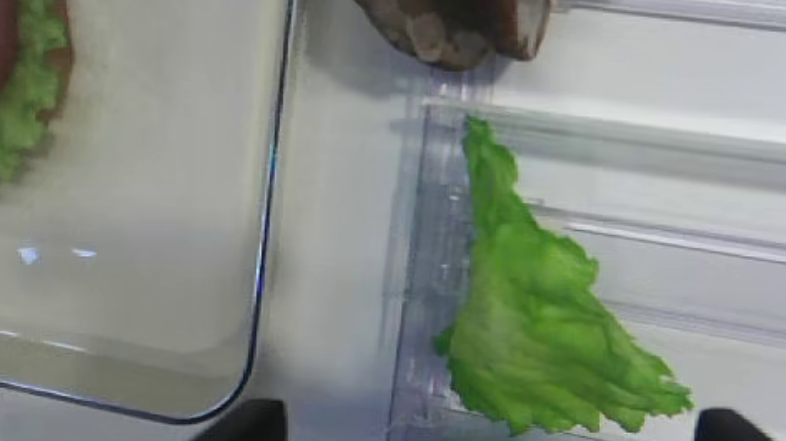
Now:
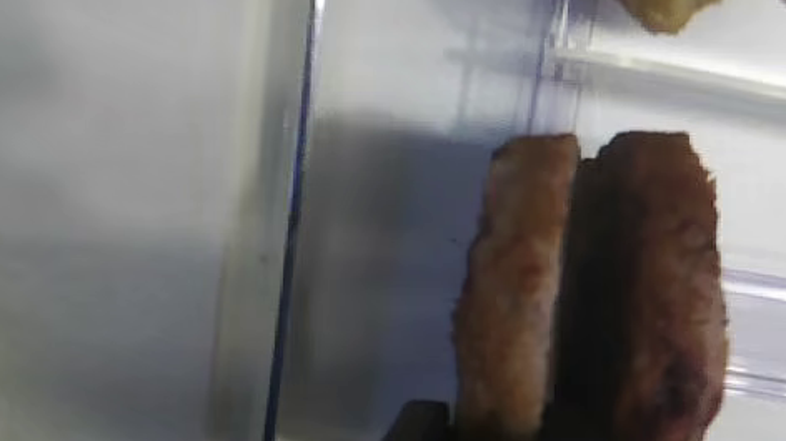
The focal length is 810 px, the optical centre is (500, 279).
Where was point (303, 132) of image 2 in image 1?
out of view
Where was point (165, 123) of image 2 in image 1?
out of view
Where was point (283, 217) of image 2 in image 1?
out of view
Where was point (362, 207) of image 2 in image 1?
out of view
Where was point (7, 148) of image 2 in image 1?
out of view
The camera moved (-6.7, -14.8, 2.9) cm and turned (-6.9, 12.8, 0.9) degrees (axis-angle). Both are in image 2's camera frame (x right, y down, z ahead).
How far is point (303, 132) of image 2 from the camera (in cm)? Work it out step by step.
Same point in image 1: out of view, so can't triangulate
Depth by eye ≈ 21.0 cm
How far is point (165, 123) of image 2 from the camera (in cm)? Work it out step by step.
Same point in image 1: out of view, so can't triangulate
Depth by eye ≈ 20.6 cm
